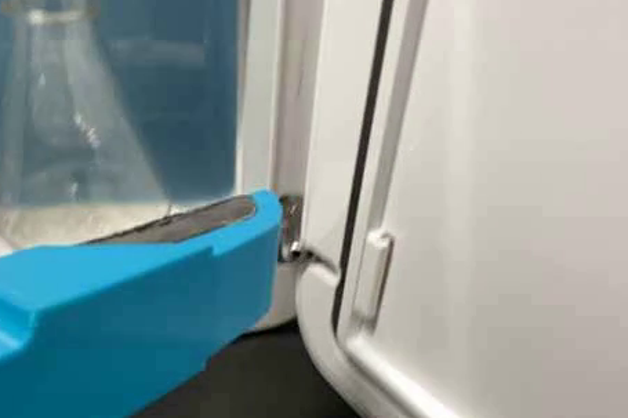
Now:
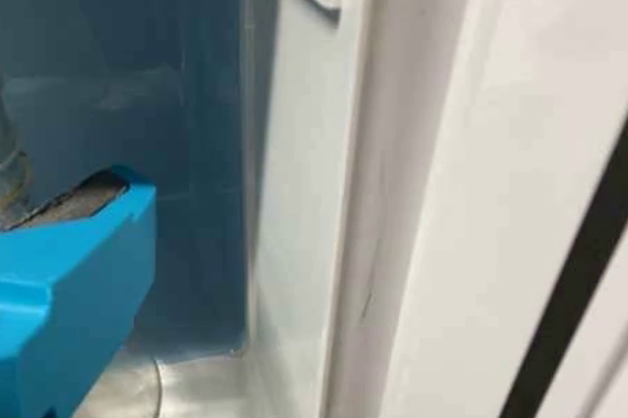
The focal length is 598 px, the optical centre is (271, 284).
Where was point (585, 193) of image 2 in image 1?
out of view
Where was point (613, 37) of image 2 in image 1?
out of view
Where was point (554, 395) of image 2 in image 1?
[383, 90]
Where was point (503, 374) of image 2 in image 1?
[363, 92]
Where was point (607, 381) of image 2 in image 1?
[409, 76]
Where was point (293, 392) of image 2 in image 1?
[259, 187]
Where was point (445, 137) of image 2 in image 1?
out of view
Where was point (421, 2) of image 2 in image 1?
out of view
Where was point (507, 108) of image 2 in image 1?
out of view
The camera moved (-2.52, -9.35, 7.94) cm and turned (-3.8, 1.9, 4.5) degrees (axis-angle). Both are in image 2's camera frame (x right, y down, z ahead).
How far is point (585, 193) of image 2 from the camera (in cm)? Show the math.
In image 1: out of view, so can't triangulate
Estimated depth ~ 8.6 cm
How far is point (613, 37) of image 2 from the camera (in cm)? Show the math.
In image 1: out of view, so can't triangulate
Estimated depth ~ 7.6 cm
